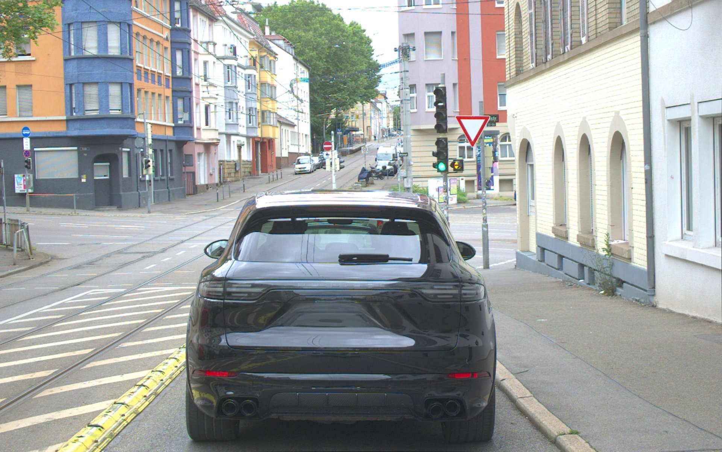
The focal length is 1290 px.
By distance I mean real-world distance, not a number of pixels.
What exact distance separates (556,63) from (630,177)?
20.3 ft

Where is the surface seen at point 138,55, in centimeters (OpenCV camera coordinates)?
(-1228, -916, 7183)

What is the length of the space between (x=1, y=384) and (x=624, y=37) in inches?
453

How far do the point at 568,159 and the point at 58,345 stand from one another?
1314cm

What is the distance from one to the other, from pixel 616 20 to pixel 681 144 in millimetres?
4341

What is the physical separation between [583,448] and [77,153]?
66892 millimetres

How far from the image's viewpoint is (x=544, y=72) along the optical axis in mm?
27342

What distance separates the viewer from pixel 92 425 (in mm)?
9216

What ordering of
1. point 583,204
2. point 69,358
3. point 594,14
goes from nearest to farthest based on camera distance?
point 69,358
point 594,14
point 583,204

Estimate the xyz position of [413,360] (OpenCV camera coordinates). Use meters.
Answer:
(0.32, 0.79, 7.41)

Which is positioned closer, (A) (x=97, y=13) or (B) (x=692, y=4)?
(B) (x=692, y=4)

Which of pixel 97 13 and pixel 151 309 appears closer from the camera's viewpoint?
pixel 151 309

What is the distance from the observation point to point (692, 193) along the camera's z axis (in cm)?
1660

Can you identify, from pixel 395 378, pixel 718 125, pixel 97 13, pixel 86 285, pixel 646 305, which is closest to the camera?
pixel 395 378

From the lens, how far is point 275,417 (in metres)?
7.50

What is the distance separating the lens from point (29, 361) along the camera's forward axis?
13.4 m

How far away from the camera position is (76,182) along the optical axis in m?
72.4

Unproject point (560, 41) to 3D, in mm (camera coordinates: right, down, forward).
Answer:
(3978, -3499, 25352)

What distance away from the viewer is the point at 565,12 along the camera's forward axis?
82.6 ft

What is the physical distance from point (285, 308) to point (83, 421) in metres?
2.64

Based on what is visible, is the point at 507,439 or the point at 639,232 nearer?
the point at 507,439

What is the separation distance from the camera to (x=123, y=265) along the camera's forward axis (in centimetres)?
3344

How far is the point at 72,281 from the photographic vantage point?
28570 millimetres
